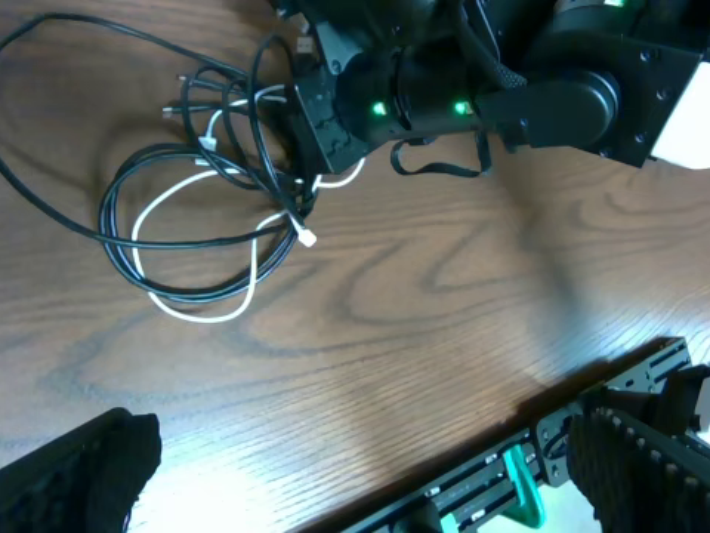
how far away is the point at (126,132) from the camera in this shot
(Unit: centimeters) Use a full sentence.
=> The camera is separated from the point at (126,132) by 35.9 cm.
how far away is the point at (133,132) from the camera in this shot
(Unit: centimeters) Use a full sentence.
=> The camera is separated from the point at (133,132) by 36.2 cm.
how far away is the point at (434,495) from the camera in this shot
(Unit: centimeters) Use a full sentence.
=> The camera is separated from the point at (434,495) by 41.2 cm.
how far away is the point at (404,67) from the camera in this shot
(Unit: centimeters) Use a full sentence.
=> The camera is separated from the point at (404,67) by 25.8 cm.
how far away is the point at (657,505) from the camera in this shot
(Unit: centimeters) Use a full sentence.
=> The camera is separated from the point at (657,505) by 7.7 cm.
how far away is the point at (512,190) from the camera in this shot
(Unit: centimeters) Use a full sentence.
=> The camera is separated from the point at (512,190) by 53.4 cm.
What's the range from the camera to the point at (230,231)? (Unit: centimeters) Use a full sentence.
=> The point at (230,231) is at a depth of 38.4 cm.
Calculate the distance from the point at (133,132) to the point at (404,67). (Unit: centimeters) Use a full sentence.
=> Between the point at (133,132) and the point at (404,67), the distance is 21.8 cm.
